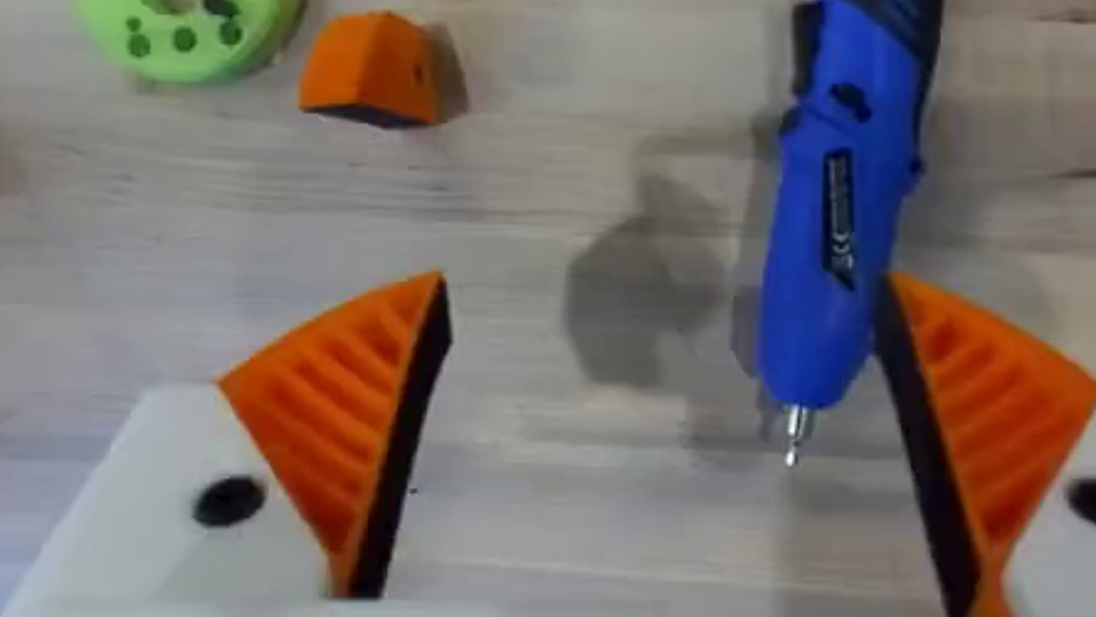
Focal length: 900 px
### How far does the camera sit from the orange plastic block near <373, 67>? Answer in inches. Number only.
11.9

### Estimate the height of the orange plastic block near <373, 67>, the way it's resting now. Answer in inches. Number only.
3.4

